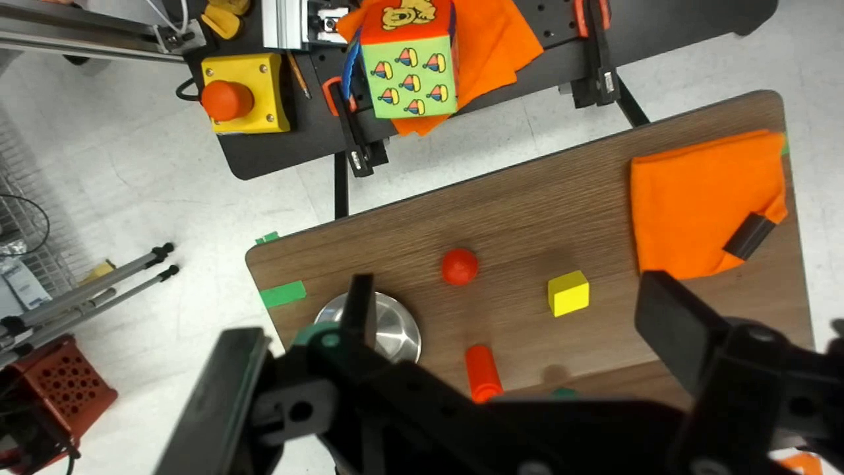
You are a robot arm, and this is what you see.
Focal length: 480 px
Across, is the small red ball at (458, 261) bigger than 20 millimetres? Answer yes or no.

Yes.

